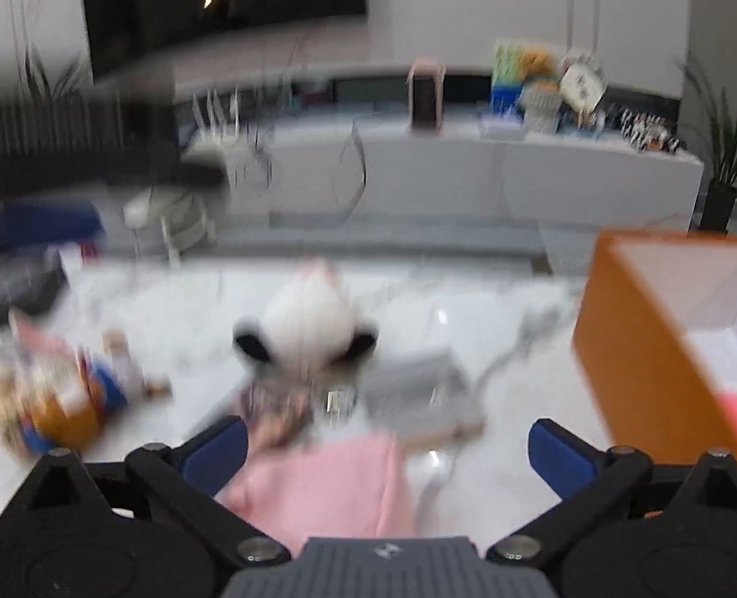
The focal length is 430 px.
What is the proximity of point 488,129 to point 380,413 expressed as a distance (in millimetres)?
1278

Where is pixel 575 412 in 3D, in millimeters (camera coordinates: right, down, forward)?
(163, 89, 313)

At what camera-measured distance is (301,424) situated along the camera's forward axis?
1.031 ft

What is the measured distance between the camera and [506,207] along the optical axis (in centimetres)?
140.9

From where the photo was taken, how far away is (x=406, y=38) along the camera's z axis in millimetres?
1362

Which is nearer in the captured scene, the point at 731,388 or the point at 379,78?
the point at 731,388

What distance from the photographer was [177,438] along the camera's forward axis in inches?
12.65

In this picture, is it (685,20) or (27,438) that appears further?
(685,20)

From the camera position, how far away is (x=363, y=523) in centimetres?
19.7

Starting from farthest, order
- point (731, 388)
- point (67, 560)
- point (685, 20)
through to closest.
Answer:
point (685, 20) > point (731, 388) > point (67, 560)

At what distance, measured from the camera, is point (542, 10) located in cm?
120.3

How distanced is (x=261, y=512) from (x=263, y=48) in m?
1.658

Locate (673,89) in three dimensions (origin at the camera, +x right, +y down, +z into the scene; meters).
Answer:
(1.143, -0.819, 1.235)

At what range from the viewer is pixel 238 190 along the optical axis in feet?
4.983

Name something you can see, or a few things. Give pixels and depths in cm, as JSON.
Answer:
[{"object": "grey flat box", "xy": [418, 398], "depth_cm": 32.2}, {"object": "plush", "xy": [307, 322], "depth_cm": 33.6}, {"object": "pink cloth", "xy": [328, 486], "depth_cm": 23.0}]

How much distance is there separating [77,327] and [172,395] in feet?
0.713

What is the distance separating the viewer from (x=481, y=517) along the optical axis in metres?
0.252

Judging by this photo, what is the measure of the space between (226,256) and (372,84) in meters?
0.821
